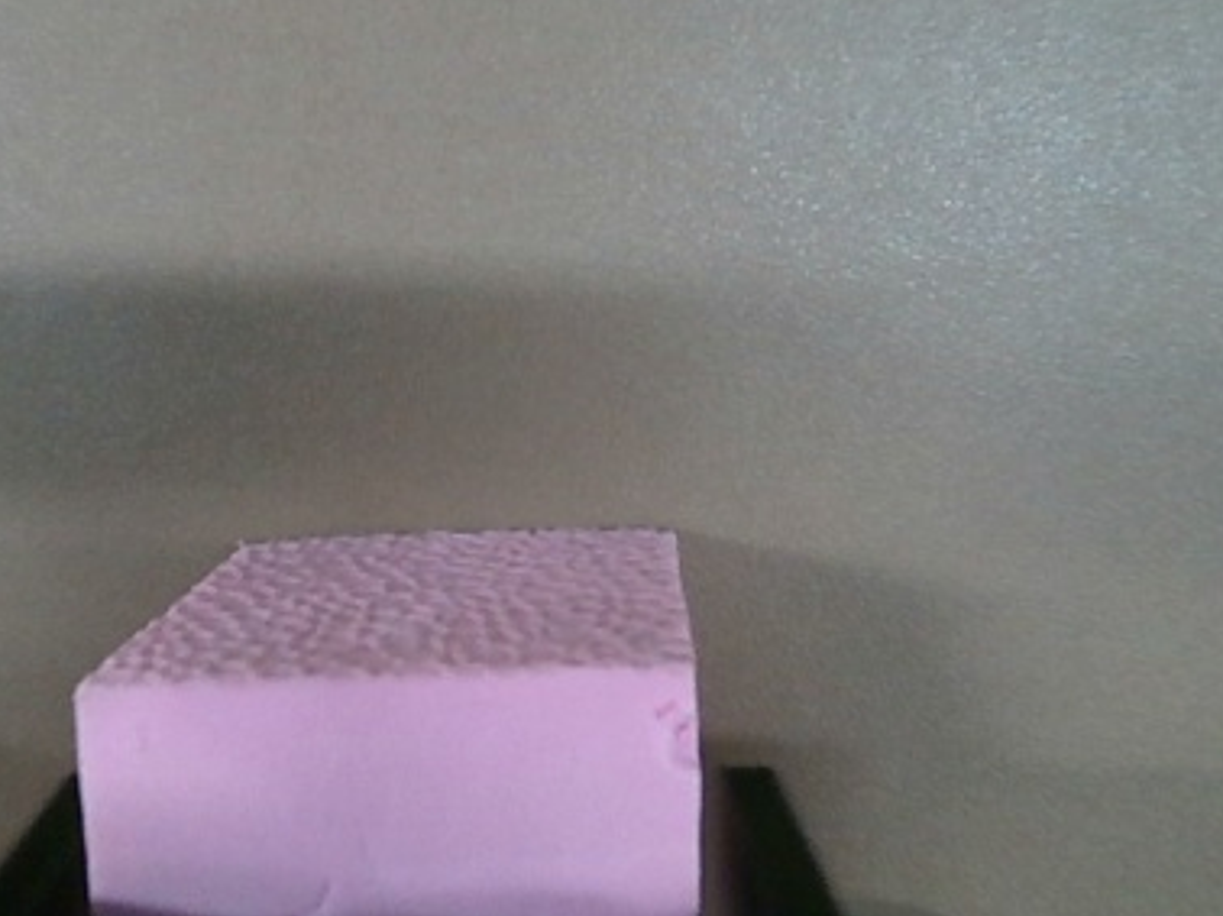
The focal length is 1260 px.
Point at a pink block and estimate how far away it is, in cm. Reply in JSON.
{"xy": [393, 765], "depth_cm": 11.7}
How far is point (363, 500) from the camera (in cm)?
17.6
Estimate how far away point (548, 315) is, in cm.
17.2
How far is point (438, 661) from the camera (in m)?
0.12
